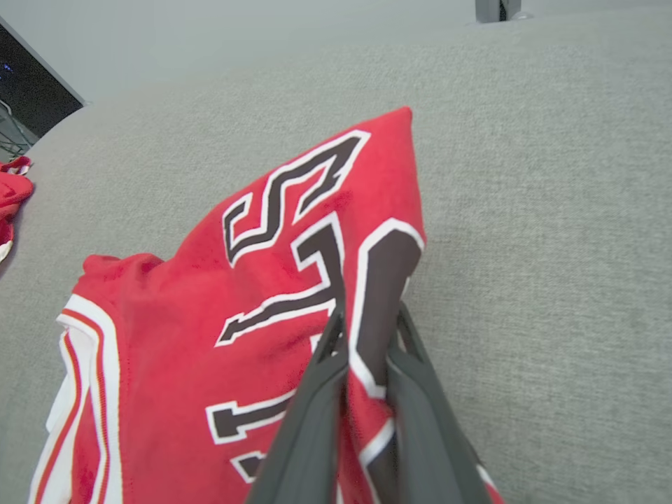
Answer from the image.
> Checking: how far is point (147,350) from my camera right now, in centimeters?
15.5 cm
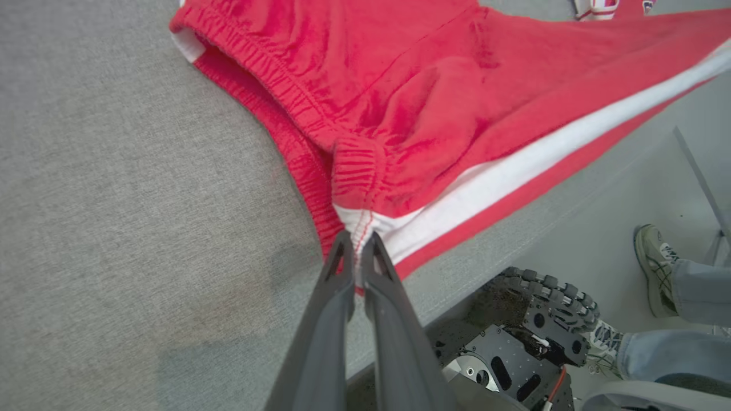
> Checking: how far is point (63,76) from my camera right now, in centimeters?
15.3 cm
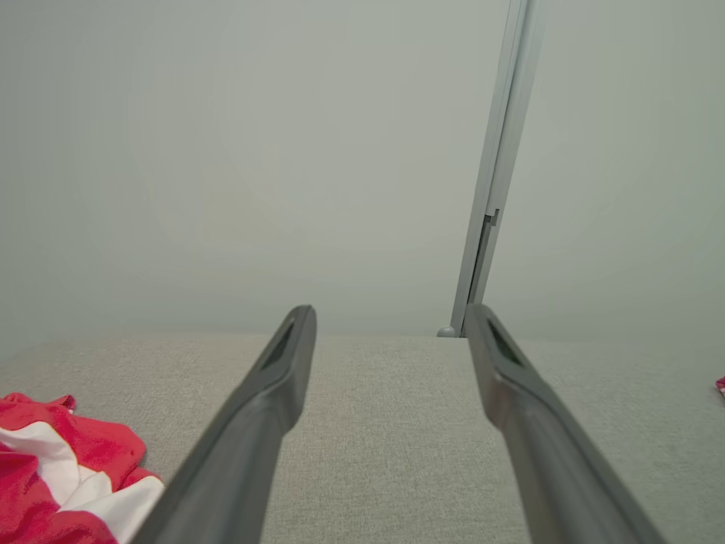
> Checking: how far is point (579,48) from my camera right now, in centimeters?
62.7 cm
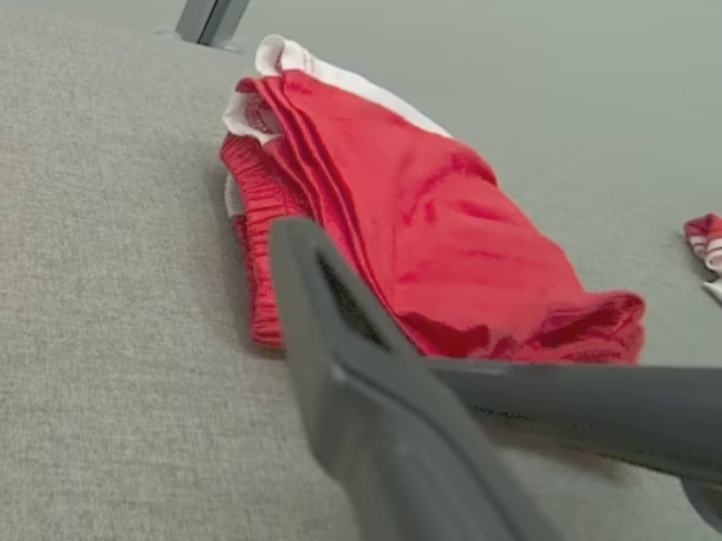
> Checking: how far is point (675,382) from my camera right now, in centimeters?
18.8 cm
